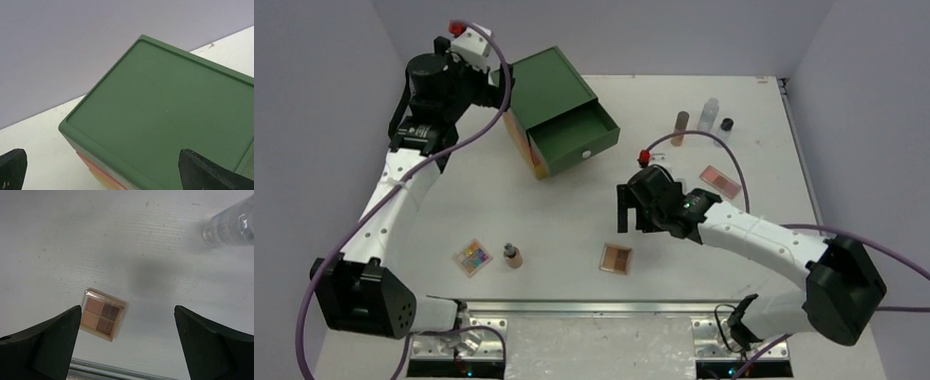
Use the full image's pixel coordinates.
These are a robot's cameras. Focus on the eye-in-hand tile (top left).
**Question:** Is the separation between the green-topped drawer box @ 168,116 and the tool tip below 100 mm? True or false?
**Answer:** false

